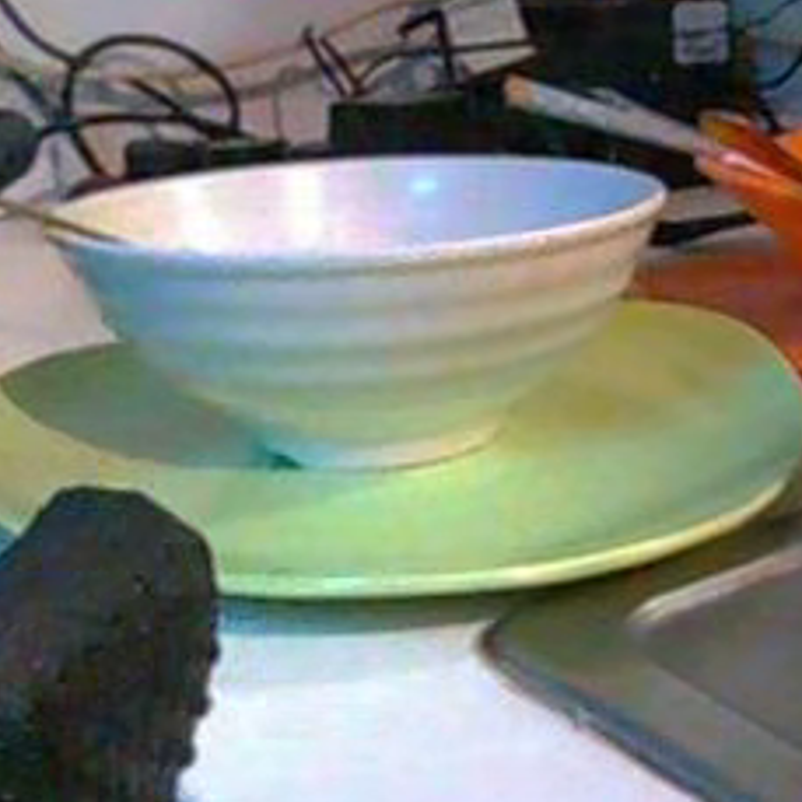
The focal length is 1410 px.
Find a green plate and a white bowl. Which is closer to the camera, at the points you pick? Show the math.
Green plate: pixel (667, 432), depth: about 35.7 cm
White bowl: pixel (365, 309), depth: about 30.3 cm
Comparison: 30.3 < 35.7
Closer: white bowl
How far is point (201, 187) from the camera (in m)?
0.411
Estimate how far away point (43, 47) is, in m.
0.790
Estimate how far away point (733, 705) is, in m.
0.251
